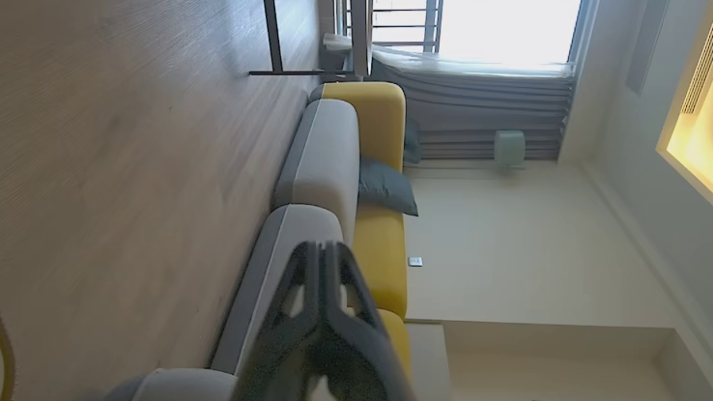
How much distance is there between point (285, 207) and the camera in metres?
2.013

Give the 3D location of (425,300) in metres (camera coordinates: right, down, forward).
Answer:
(0.409, 0.605, 2.878)

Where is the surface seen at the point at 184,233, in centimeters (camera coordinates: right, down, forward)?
(-45.5, 8.6, 122.2)

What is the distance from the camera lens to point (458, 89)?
3.958 metres

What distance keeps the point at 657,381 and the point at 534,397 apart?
76.6 cm

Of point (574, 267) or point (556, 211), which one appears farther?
point (556, 211)

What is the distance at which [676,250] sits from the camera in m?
3.027

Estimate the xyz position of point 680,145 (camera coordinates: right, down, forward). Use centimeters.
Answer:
(199.5, -34.2, 295.7)

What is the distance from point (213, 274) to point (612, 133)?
3.549 meters

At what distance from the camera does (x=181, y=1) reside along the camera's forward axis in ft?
3.843

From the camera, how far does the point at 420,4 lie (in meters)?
3.888

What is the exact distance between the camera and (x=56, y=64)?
28.27 inches

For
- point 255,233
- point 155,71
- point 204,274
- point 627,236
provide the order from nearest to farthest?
point 155,71 < point 204,274 < point 255,233 < point 627,236

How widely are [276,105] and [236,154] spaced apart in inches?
26.35

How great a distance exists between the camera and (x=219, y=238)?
150.2 centimetres

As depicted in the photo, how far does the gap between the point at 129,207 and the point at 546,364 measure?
107.77 inches

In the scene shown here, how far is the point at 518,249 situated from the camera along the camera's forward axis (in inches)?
130.52

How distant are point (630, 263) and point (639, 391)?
0.843 meters

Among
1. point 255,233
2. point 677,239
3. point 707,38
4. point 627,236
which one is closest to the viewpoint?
point 255,233

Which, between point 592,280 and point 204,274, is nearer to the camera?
point 204,274

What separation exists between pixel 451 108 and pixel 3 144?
12.252 ft

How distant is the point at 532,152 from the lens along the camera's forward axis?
165.25 inches

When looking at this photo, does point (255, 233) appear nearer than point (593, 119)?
Yes
